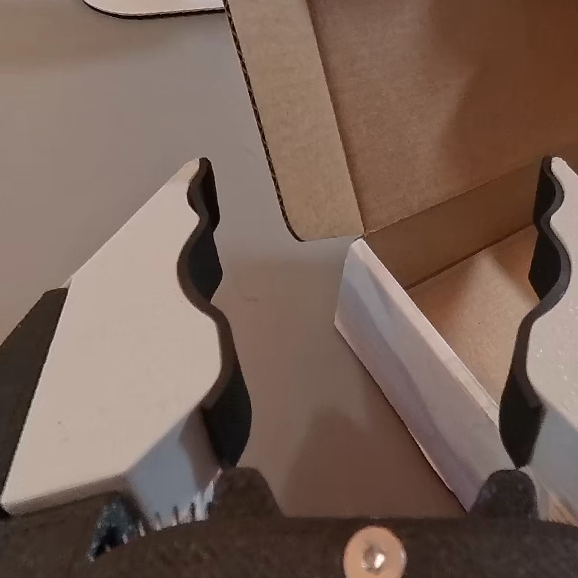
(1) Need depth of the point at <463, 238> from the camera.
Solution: approximately 216 millimetres
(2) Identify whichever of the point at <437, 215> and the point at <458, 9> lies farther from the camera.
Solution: the point at <437, 215>
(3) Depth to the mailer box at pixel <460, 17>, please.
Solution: approximately 163 millimetres
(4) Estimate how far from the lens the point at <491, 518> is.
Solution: approximately 59 millimetres
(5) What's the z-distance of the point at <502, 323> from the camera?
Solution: approximately 213 millimetres
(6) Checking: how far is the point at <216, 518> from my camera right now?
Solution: approximately 60 millimetres
